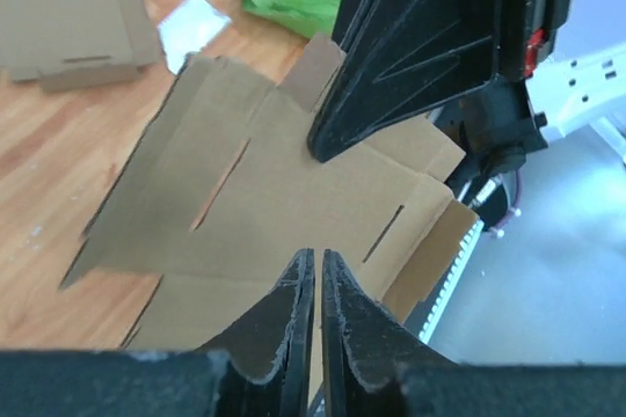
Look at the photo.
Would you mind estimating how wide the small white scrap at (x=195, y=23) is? 5 cm
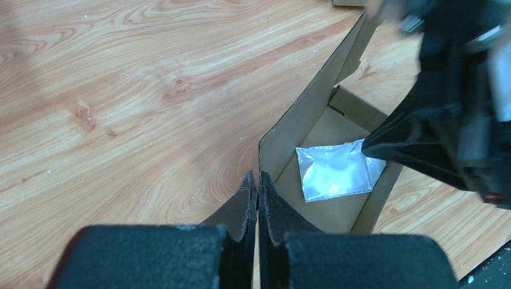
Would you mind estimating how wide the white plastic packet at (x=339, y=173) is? 5 cm
